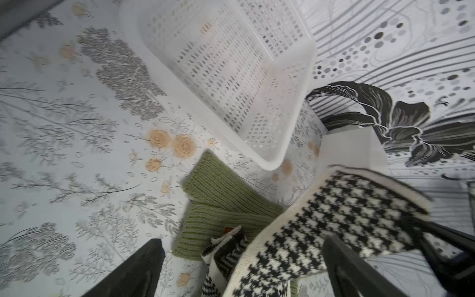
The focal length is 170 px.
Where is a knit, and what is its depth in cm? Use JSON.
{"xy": [355, 203], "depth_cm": 27.2}
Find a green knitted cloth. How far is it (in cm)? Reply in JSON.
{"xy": [228, 204], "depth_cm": 32.2}
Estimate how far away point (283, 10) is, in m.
0.375
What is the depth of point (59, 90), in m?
0.198
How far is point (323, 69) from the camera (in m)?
0.476
